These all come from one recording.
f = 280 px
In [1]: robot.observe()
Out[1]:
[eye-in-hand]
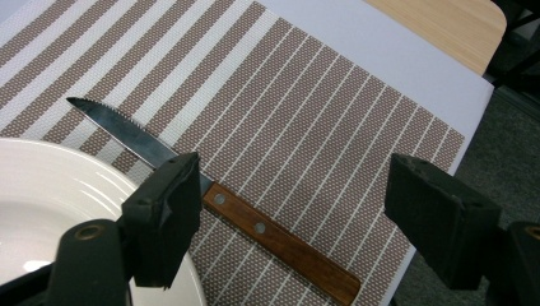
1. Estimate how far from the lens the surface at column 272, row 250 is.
14.8 cm
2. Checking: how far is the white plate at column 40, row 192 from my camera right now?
13.3 cm
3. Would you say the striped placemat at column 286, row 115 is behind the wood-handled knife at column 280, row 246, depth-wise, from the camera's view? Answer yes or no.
yes
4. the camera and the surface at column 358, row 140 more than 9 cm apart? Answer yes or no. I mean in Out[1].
yes
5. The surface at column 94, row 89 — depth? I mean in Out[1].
17.6 cm
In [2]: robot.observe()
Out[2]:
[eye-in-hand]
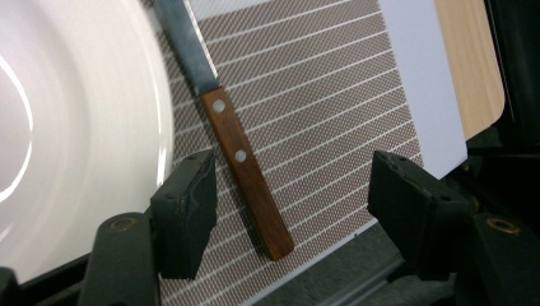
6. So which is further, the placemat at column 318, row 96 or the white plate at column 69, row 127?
the placemat
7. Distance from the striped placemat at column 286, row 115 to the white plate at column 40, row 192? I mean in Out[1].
13.8 cm
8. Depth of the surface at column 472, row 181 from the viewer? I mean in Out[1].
85.0 cm
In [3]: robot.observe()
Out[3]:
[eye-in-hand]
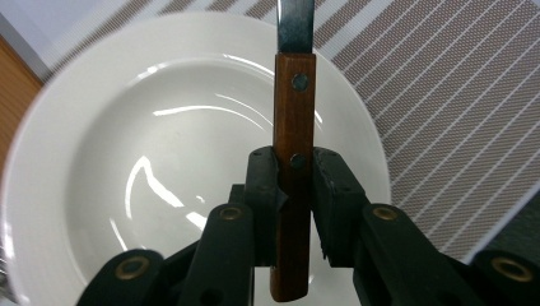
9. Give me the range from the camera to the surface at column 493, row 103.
18.5 cm
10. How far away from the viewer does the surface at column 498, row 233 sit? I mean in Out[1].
6.6 cm
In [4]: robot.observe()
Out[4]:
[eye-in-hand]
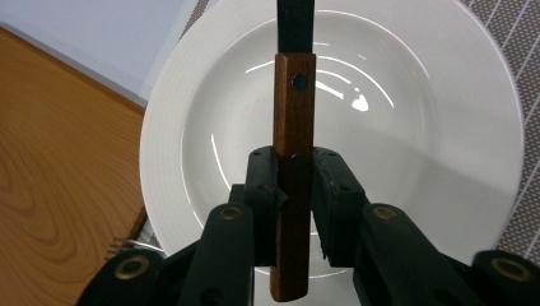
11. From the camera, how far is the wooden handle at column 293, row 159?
9.4 cm
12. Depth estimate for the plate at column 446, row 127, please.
13.7 cm
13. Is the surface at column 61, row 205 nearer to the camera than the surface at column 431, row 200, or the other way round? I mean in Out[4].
the surface at column 431, row 200
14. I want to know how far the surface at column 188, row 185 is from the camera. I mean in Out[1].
8.5 cm
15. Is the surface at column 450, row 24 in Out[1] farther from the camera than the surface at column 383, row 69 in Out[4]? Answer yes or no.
yes
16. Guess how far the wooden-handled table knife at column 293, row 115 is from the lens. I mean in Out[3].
9.2 cm
